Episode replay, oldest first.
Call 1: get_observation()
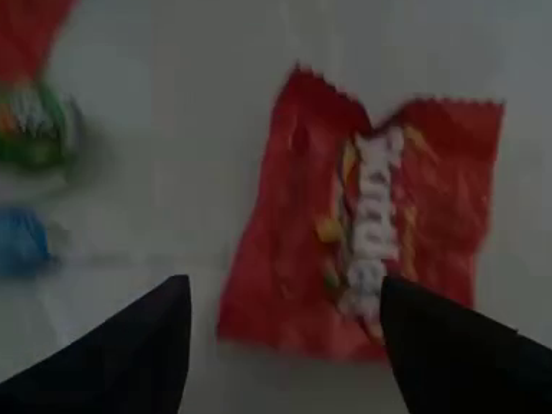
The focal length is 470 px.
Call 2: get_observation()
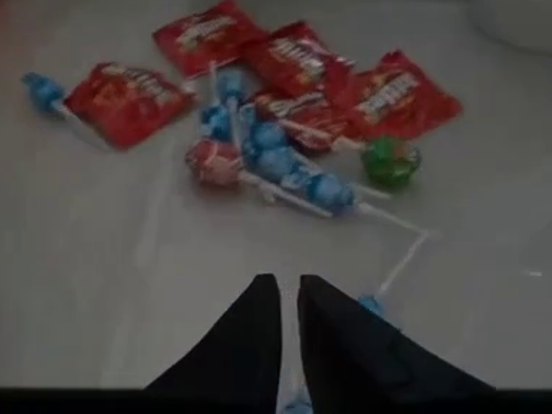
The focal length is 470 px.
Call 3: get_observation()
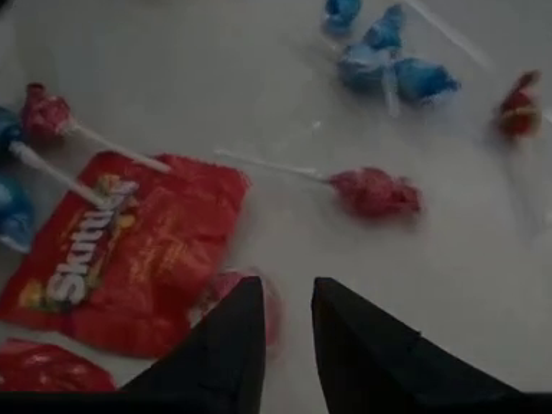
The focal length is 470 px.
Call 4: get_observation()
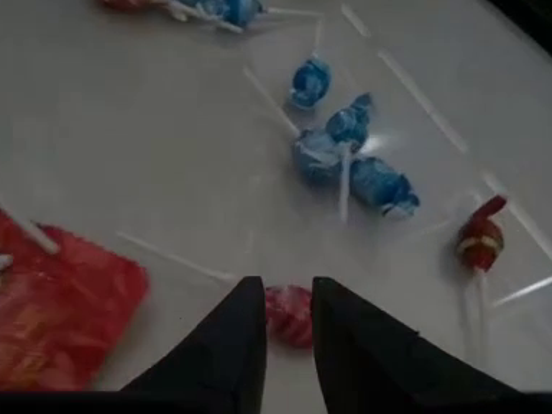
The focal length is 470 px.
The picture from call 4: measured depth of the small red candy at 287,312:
157 mm
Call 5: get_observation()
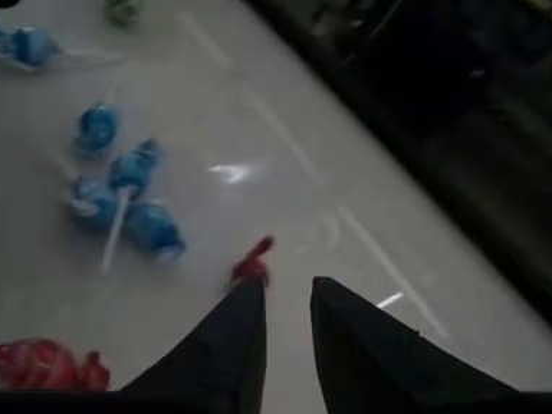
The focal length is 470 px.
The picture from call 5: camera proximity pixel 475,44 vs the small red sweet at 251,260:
the small red sweet at 251,260
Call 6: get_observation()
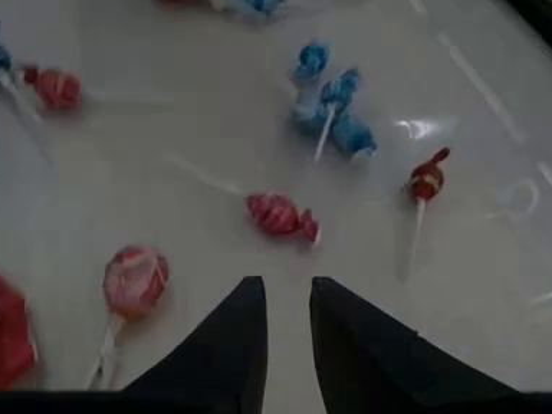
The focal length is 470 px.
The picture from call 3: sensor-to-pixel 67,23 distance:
256 mm
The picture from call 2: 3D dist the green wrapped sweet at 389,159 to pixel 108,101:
180 mm
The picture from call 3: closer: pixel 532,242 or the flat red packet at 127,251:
the flat red packet at 127,251
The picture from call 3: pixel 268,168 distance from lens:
212 mm
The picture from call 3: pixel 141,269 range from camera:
160 mm
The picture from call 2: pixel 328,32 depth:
400 mm
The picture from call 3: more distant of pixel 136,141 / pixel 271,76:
pixel 271,76
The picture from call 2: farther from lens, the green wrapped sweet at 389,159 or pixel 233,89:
pixel 233,89
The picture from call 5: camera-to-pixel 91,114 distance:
238 mm
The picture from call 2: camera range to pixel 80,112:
301 mm
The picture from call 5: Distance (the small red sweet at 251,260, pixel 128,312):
63 mm
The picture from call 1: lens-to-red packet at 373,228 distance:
133 mm
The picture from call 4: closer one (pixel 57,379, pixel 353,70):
pixel 57,379
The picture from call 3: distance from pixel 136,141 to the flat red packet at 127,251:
68 mm
